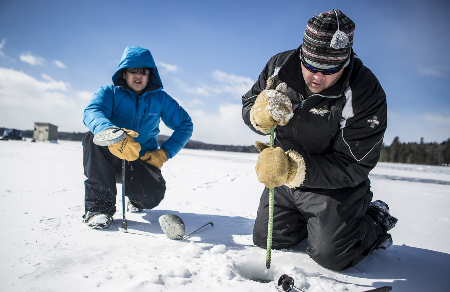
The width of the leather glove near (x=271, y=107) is 151 mm.
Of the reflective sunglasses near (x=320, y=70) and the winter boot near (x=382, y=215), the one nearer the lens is the reflective sunglasses.
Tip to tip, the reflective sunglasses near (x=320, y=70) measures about 150 mm.
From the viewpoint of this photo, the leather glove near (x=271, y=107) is 996 mm away.
